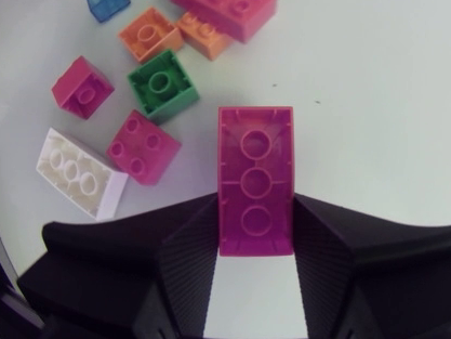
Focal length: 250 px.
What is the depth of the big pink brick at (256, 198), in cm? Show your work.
Physical span ≈ 6.3 cm
Edges: (256, 107), (256, 256)
Span in pixels = 256 − 107 = 149 px
Distance = focal length × physical span / span in pixels = 250 × 6.3 / 149 = 10.6 cm
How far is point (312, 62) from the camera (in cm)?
15.8
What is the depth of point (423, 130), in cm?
15.2
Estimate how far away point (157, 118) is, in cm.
12.9
